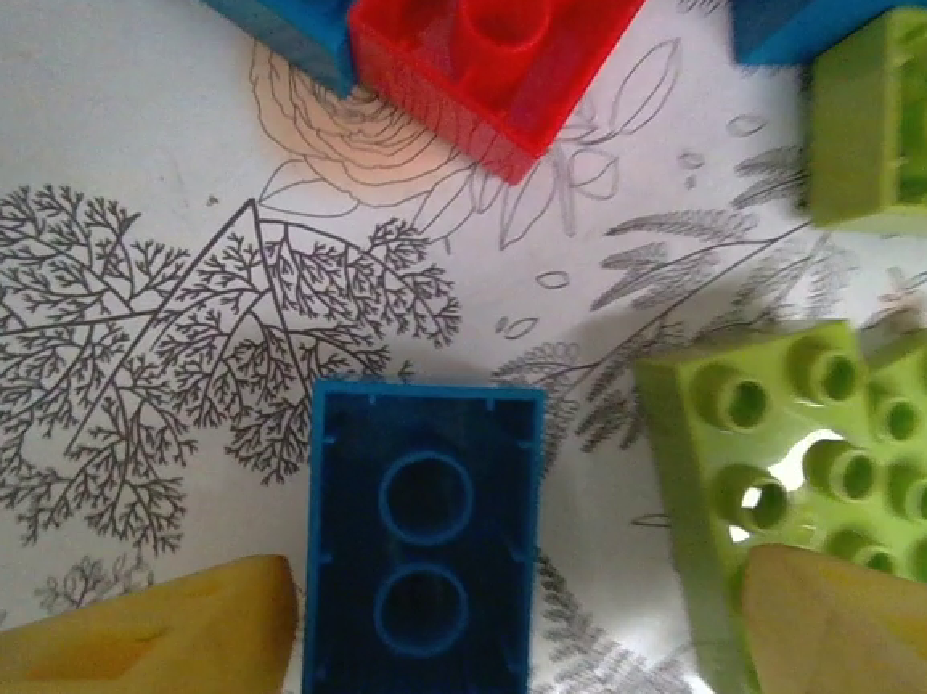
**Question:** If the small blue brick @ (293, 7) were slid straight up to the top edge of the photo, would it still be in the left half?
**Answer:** Yes

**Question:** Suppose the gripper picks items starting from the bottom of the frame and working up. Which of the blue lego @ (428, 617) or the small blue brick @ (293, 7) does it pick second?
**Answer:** The small blue brick

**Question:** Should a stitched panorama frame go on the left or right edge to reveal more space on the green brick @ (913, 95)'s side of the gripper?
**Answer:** Right

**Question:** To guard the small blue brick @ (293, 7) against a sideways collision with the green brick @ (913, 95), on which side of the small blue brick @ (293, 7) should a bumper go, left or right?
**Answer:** Right

